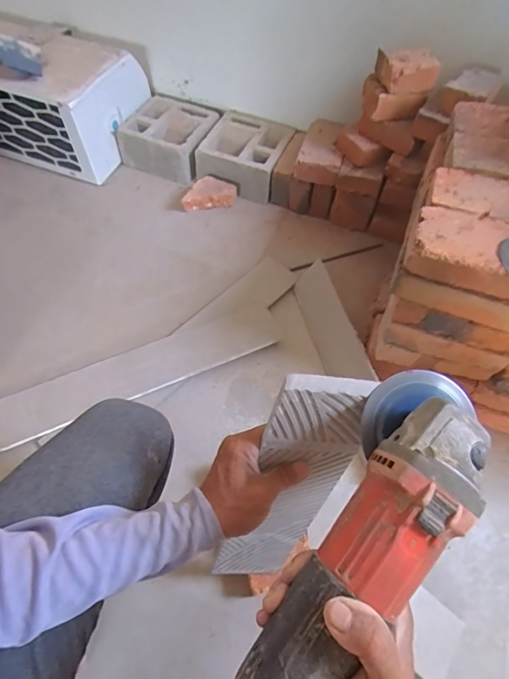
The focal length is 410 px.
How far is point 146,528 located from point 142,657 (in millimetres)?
355

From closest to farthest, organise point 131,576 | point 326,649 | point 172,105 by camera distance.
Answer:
point 326,649 < point 131,576 < point 172,105

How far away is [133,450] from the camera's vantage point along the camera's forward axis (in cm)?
44.1

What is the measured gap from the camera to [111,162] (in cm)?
110.0

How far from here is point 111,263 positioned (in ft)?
3.048

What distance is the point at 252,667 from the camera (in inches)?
10.36

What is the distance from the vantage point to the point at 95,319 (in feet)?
2.810

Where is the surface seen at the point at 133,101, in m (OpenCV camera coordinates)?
(-0.312, -0.615, 1.070)

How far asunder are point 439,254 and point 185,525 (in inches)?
17.10

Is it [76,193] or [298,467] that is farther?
[76,193]

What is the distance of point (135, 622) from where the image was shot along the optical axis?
587 millimetres

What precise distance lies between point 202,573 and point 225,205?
31.80 inches

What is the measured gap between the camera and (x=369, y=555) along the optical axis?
0.260 meters

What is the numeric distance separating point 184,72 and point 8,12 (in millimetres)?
414

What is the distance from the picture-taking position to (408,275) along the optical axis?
57.3 cm

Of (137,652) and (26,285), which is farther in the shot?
(26,285)

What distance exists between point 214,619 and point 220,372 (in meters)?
0.391

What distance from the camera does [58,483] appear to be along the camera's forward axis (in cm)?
40.6

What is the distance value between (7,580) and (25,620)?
0.036m

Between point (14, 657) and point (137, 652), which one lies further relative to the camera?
point (137, 652)

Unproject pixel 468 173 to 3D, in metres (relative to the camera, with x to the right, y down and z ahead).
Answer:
(0.319, -0.248, 0.619)

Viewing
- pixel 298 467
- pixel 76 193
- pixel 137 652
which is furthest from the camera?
pixel 76 193

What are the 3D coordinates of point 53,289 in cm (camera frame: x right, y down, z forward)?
(-43.2, -10.7, 88.8)
